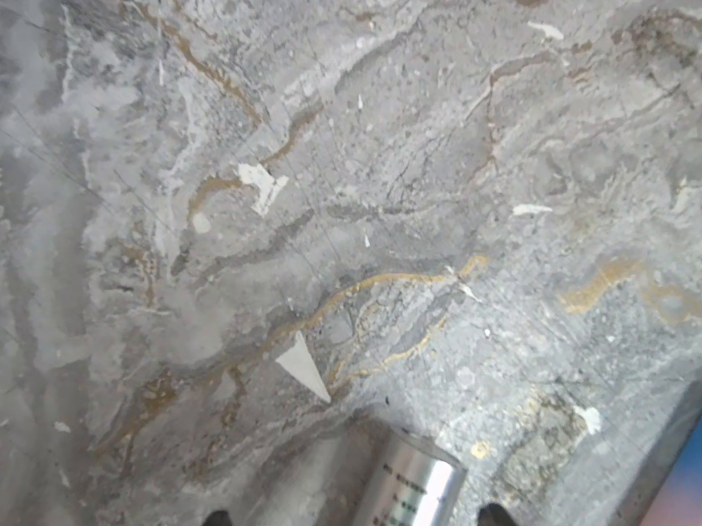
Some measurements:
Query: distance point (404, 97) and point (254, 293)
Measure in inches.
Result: 2.7in.
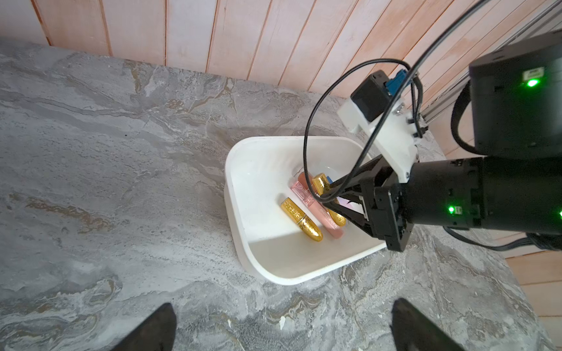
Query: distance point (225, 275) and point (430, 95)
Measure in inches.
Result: 28.6in.
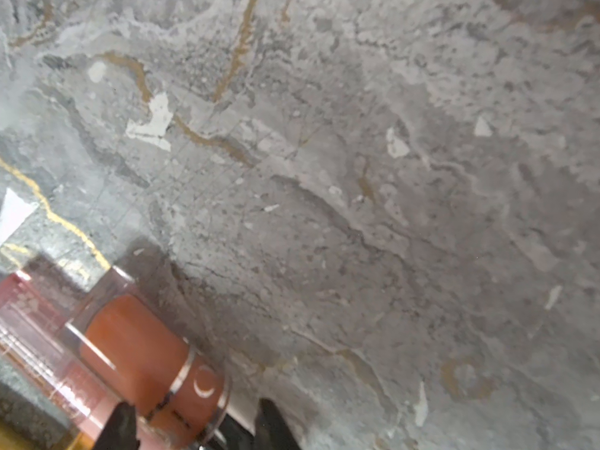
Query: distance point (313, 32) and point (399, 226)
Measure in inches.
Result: 2.0in.
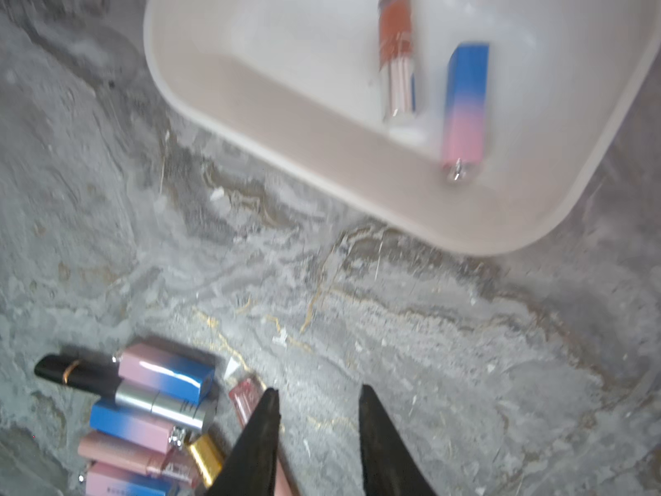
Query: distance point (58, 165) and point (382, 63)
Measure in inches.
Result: 11.2in.
